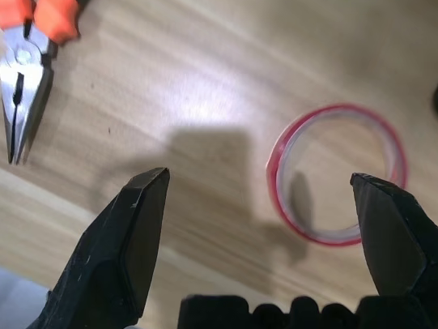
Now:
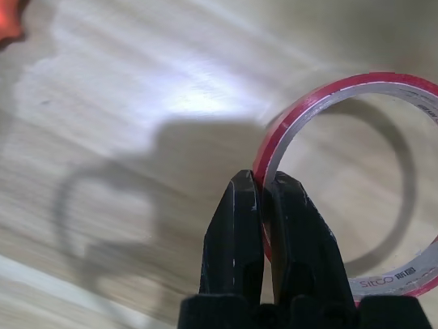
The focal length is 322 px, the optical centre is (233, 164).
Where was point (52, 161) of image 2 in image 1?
[95, 129]
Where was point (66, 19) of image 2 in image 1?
[109, 24]
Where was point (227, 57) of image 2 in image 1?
[226, 56]
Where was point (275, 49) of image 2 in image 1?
[262, 51]
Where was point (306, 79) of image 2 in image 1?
[285, 75]
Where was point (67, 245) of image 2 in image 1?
[104, 191]
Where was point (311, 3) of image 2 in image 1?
[291, 17]
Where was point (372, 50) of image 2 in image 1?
[337, 54]
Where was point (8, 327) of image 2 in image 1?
[60, 248]
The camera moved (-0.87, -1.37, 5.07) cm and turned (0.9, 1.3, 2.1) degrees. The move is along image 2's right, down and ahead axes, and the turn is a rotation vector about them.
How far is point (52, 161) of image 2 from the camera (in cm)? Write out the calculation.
In image 1: (95, 129)
Lens distortion: small
With the camera's turn undone = (95, 129) rotated by (-0.9, -1.3, -2.1) degrees = (85, 139)
Disparity in x = 85 − 52 = 33 px
Pixels from centre = 85 − 233 = -148 px
Depth = (focal length × move right − pixels from centre × move ahead) ÷ disparity = (322 × (-0.87) − (-148) × 5.07) ÷ 33 = (-280.14 − (-750.36)) ÷ 33 = 470.22 ÷ 33 = 14.2 cm
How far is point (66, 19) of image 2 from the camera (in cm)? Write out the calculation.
In image 1: (109, 24)
Lens distortion: small
With the camera's turn undone = (109, 24) rotated by (-0.9, -1.3, -2.1) degrees = (96, 33)
Disparity in x = 96 − 66 = 30 px
Pixels from centre = 96 − 233 = -137 px
Depth = (focal length × move right − pixels from centre × move ahead) ÷ disparity = (322 × (-0.87) − (-137) × 5.07) ÷ 30 = (-280.14 − (-694.59)) ÷ 30 = 414.45 ÷ 30 = 13.8 cm
